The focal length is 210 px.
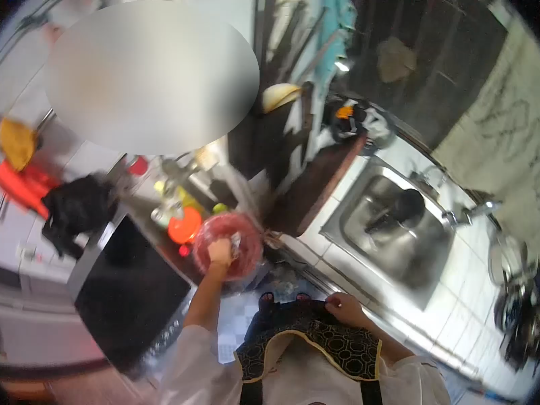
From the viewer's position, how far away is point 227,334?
1199 mm

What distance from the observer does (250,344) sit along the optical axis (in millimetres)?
320

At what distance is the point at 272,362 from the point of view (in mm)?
241

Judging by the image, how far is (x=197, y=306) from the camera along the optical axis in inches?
15.86

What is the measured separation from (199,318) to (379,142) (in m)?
0.80

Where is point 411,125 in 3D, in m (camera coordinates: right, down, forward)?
(0.631, -0.347, 0.727)

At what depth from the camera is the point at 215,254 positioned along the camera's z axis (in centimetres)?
57.7

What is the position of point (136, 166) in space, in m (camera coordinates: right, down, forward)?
(-0.575, -0.161, 0.758)

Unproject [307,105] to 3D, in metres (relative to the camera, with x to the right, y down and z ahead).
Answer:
(0.083, -0.213, 0.417)

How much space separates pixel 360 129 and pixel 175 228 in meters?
0.78

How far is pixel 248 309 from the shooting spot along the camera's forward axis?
1.26m

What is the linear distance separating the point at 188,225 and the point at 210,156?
0.46 meters

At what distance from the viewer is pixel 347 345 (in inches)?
10.78

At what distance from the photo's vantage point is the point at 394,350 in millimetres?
308

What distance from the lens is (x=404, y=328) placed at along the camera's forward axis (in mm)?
511
